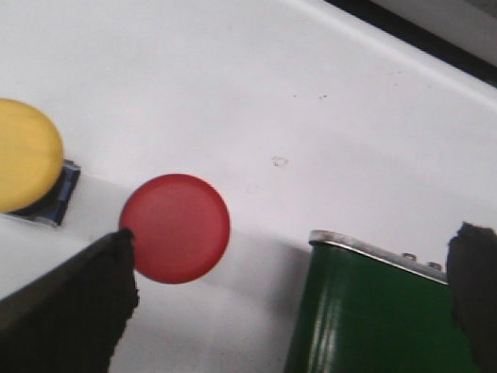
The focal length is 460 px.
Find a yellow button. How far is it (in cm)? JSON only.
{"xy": [25, 140], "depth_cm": 15.3}
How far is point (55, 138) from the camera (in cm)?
15.8
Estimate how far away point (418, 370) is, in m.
0.186
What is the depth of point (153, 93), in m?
0.248
